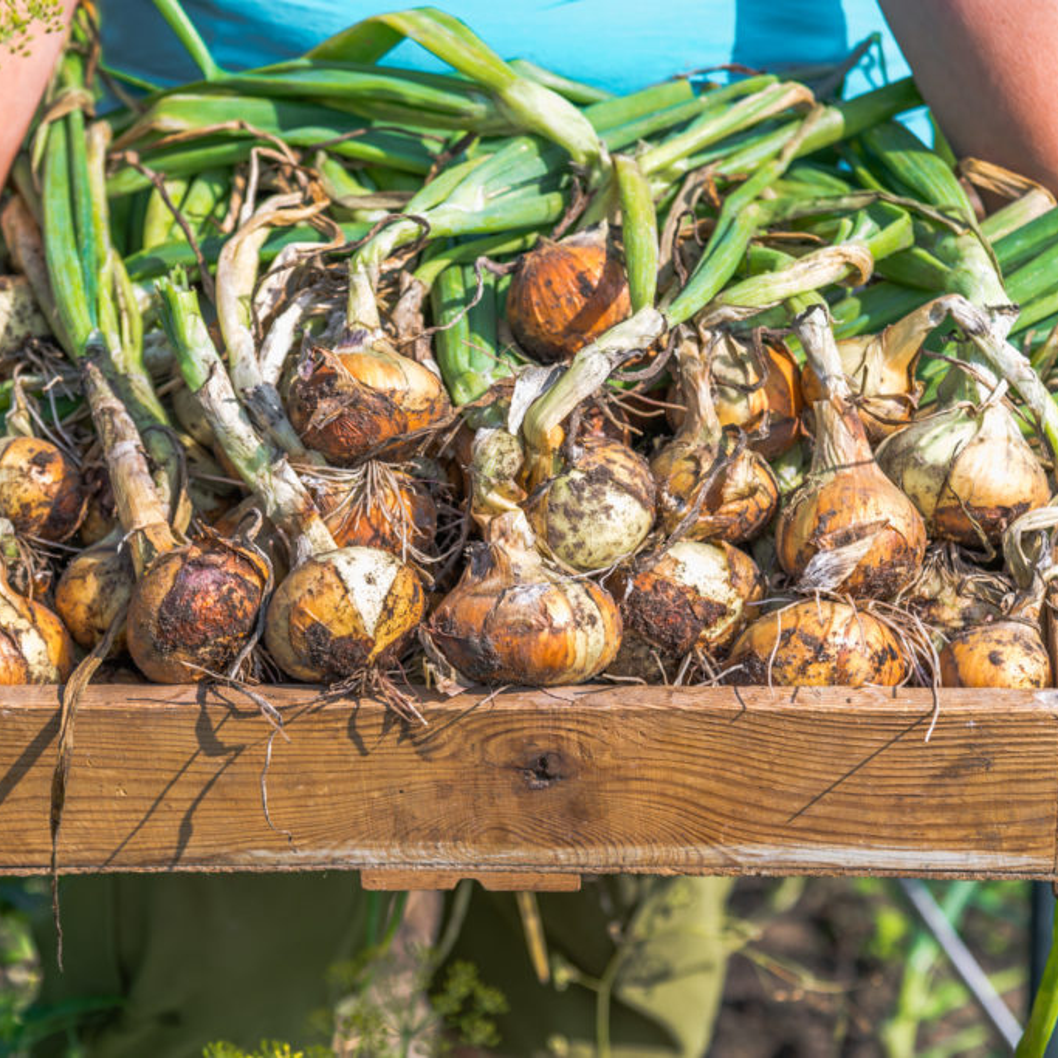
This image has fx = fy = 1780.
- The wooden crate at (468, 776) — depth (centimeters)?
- 69.1 centimeters.
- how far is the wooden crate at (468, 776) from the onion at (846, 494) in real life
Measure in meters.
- 0.186 meters.
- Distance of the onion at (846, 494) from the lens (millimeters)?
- 703 millimeters.
